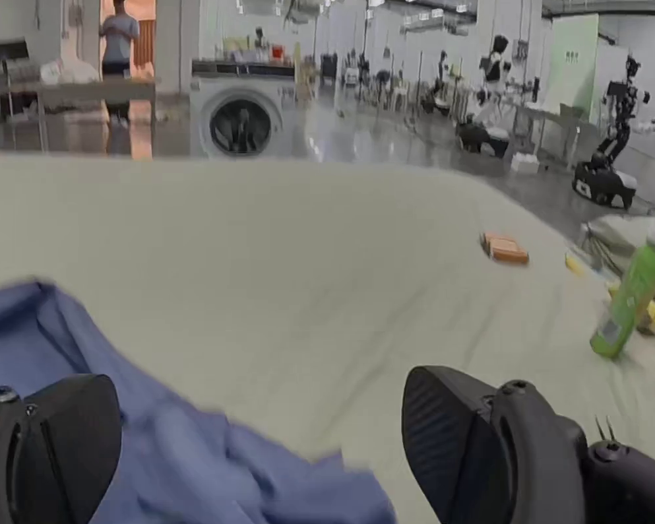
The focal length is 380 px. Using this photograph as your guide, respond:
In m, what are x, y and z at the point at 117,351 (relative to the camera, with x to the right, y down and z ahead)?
(-0.205, 0.096, 0.330)

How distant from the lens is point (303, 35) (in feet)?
22.20

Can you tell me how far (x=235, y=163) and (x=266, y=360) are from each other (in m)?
0.71

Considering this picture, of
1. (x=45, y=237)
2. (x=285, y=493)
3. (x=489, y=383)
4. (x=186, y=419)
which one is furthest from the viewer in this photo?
(x=45, y=237)

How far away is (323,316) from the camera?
44.4cm

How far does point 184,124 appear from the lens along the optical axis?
4399mm

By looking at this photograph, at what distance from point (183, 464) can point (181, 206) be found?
526mm

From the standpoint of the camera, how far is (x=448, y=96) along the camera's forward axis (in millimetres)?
7361

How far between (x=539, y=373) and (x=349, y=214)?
45.7 centimetres

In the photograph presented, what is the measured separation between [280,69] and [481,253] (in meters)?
1.65

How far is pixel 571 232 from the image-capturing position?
2.48 metres

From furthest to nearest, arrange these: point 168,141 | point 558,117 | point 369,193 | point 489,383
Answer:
point 558,117 > point 168,141 > point 369,193 > point 489,383

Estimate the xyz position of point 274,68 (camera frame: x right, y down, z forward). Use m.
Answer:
(-0.268, -1.038, 1.817)

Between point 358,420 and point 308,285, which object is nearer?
point 358,420

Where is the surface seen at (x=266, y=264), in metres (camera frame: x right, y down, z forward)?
(-0.086, 0.005, 0.529)

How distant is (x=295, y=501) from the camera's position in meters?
0.24

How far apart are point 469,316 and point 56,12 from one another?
725.7 cm

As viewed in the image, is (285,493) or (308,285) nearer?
(285,493)

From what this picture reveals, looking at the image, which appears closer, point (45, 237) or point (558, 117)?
point (45, 237)

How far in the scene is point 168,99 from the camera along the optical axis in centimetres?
584.3

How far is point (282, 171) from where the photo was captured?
3.056 ft

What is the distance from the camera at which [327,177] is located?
921 millimetres

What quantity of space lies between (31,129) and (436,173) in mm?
5130
